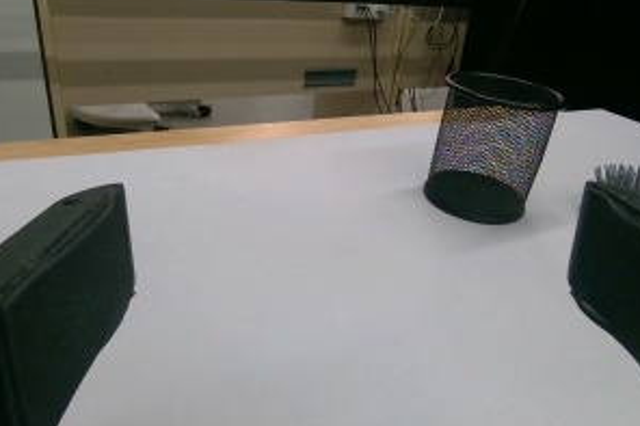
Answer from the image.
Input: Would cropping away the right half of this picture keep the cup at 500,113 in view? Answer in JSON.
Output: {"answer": "no"}
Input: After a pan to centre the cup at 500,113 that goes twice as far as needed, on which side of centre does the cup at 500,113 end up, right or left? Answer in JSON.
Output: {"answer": "left"}
